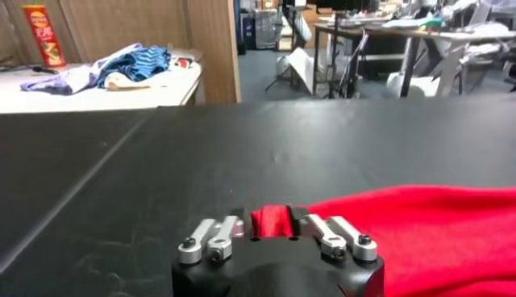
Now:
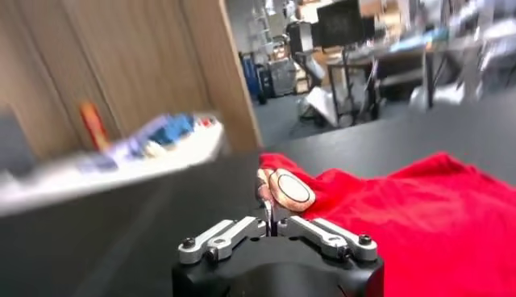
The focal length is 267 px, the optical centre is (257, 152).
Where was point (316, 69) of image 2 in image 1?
[303, 29]
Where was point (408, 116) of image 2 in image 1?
[400, 99]
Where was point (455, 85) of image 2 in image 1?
[431, 75]
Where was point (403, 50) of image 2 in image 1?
[396, 28]
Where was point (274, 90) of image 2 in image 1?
[255, 42]
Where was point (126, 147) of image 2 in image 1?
[86, 71]
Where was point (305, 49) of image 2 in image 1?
[297, 4]
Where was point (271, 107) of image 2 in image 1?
[249, 60]
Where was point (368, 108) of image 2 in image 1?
[348, 81]
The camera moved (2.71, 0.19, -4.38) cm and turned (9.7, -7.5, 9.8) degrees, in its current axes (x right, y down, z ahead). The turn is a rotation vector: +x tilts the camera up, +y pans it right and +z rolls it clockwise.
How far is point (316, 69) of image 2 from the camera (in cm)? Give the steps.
Match in image 1: (303, 29)
Lens distortion: small
With the camera's turn undone = (303, 29) rotated by (-9.7, 7.5, -9.8) degrees = (318, 69)
Shift in x = 318 - 316 = 2 px, too small to triangulate
Depth ≈ 357.4 cm
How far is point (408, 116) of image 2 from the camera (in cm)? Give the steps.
Match in image 1: (400, 99)
Lens distortion: small
With the camera's turn undone = (400, 99) rotated by (-9.7, 7.5, -9.8) degrees = (435, 115)
Shift in x = 435 - 408 = 27 px
Pixels from centre = 435 - 257 = 178 px
Depth = (focal length * move right - pixels from centre * move ahead) / shift = (267 * 2.71 - 178 * (-4.38)) / 27 = (723.57 - (-779.64)) / 27 = 1503.21 / 27 = 55.7 cm
